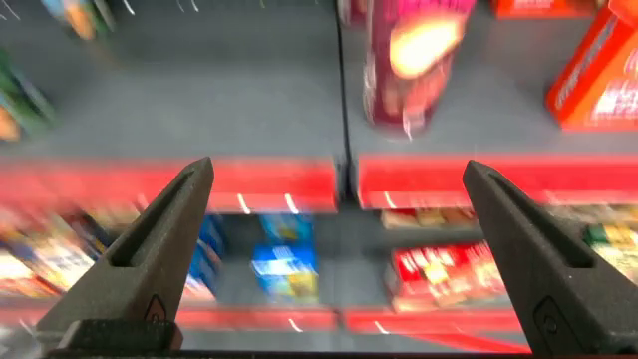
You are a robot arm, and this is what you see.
How much distance separates the camera from the spot at pixel (160, 122)?
Options: 0.331 metres | 1.521 metres | 0.709 metres | 0.154 metres
-> 0.331 metres
Not the pixel distance, the real one: how far is the spot at pixel (220, 59) from the spot at pixel (59, 271)?
Options: 0.918 metres | 0.434 metres
-> 0.434 metres
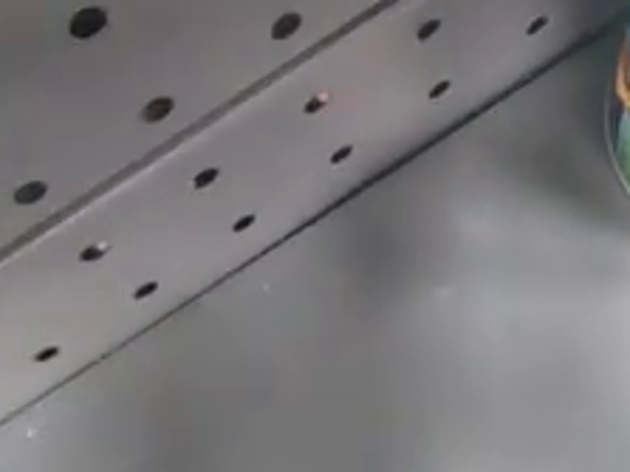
How much distance separates the camera from the spot at pixel (204, 120)?
Options: 0.261 metres | 0.443 metres | 0.154 metres
-> 0.154 metres
Not the pixel distance, the real one: how far is the spot at pixel (204, 120) from the spot at pixel (24, 233)?
Options: 0.052 metres | 0.075 metres | 0.024 metres | 0.035 metres
-> 0.035 metres
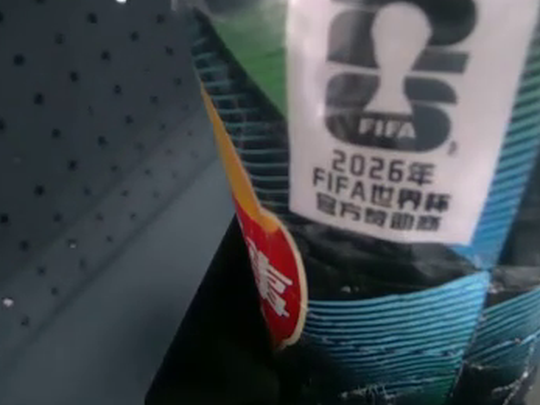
How much distance separates the camera from the spot at pixel (87, 162)?
Options: 0.618 metres | 1.146 metres | 0.180 metres | 0.333 metres
-> 0.333 metres
Not the pixel distance, the real one: how far is the spot at pixel (13, 365) from the spot at pixel (167, 212)?
Options: 0.102 metres | 0.072 metres | 0.144 metres
-> 0.144 metres
